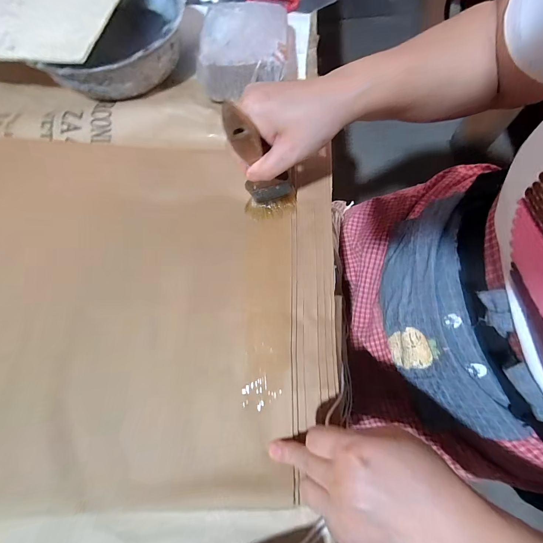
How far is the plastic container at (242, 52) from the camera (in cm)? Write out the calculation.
Edges: (234, 2), (234, 101)
Real span ~ 14.0 cm
Span in the image = 101 - 2 = 99 px
Focal length ~ 300 px
Distance from the camera = focal length * real span / span in the image = 300 * 14.0 / 99 = 42.4 cm
